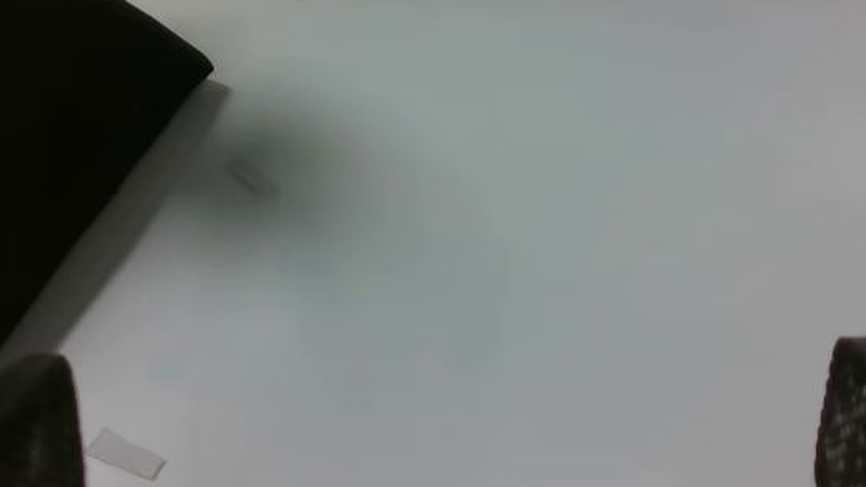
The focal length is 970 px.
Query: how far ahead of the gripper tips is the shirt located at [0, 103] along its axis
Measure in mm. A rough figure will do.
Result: approximately 274 mm
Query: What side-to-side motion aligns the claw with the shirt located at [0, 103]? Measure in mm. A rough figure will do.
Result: 160 mm left
